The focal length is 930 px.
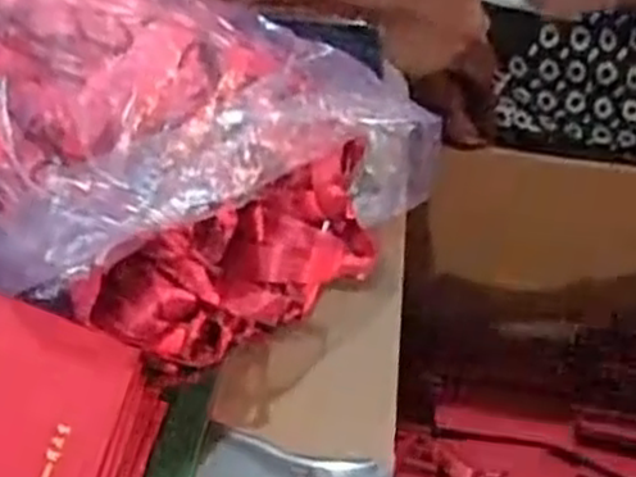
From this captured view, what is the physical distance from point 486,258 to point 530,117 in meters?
0.15

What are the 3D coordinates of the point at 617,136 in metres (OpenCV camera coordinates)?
(0.295, -0.100, 0.917)

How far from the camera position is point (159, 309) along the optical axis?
1.594ft

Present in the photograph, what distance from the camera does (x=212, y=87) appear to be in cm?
52.0

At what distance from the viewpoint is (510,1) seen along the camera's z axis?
0.89 meters

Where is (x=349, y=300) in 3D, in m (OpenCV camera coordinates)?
(0.020, 0.040, 0.590)

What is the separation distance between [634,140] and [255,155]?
56.3 centimetres

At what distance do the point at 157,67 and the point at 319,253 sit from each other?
0.447 feet

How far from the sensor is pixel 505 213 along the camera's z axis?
2.851ft

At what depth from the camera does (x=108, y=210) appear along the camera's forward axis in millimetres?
435

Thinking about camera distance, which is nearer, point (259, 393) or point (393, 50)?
point (259, 393)

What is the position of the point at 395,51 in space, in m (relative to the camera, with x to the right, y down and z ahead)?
(0.063, -0.150, 0.750)

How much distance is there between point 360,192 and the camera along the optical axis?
647 millimetres

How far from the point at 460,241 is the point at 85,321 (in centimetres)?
50.6

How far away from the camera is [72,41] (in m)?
0.51

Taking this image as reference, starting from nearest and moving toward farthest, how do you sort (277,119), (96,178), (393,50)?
(96,178) → (277,119) → (393,50)

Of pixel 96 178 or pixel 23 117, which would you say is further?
pixel 23 117

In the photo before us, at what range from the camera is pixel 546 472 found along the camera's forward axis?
2.822 ft

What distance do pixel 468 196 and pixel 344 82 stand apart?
1.125ft

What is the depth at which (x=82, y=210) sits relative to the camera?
440mm

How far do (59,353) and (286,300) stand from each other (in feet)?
0.42

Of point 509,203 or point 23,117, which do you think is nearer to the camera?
point 23,117

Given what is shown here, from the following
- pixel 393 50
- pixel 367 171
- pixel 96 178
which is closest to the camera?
pixel 96 178
